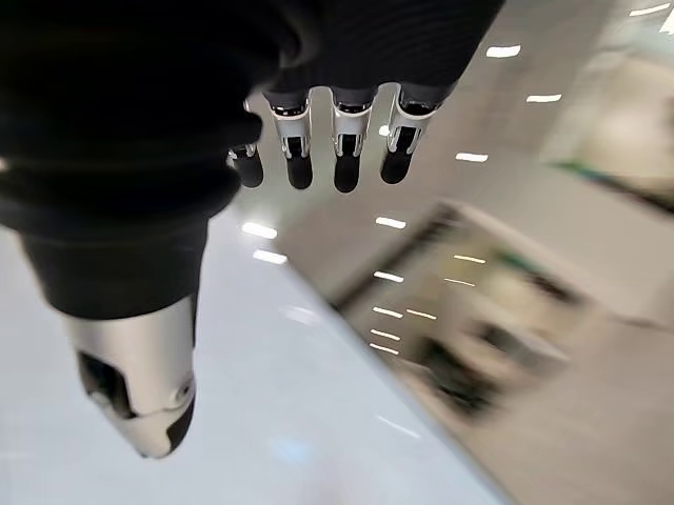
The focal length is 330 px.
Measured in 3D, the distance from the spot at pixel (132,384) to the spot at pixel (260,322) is 22.8 inches.
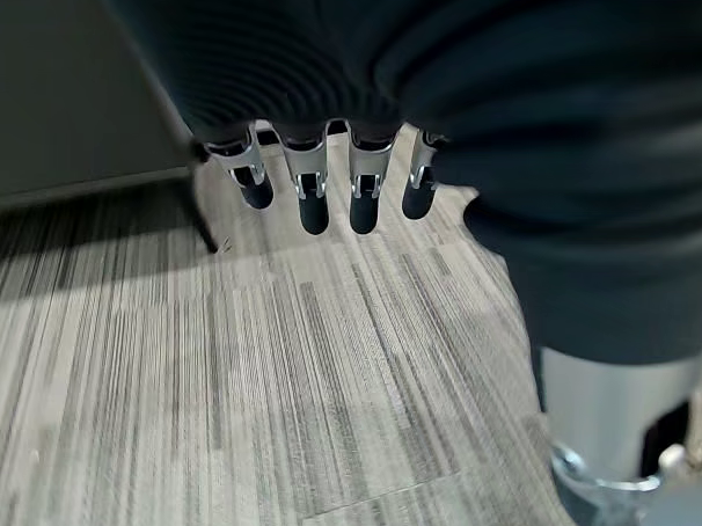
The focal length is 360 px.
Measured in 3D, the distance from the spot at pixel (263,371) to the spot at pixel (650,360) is 24.6 inches.
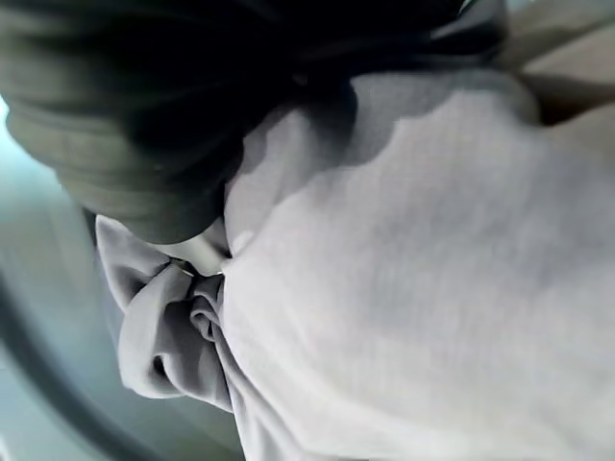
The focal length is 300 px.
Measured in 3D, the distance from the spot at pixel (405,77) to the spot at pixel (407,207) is 0.9 inches.
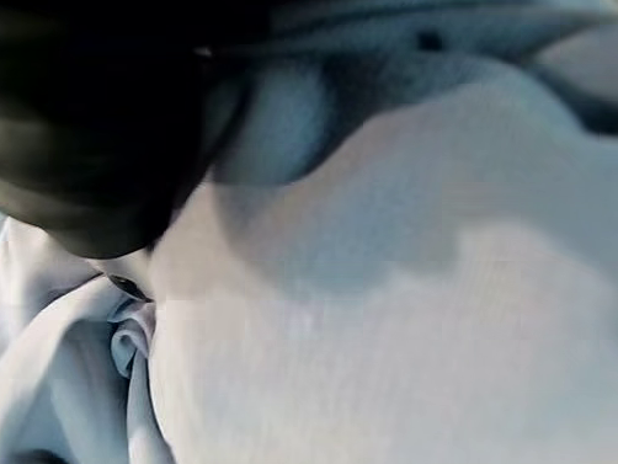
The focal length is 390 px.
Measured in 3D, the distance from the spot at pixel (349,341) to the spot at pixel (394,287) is 0.4 inches.
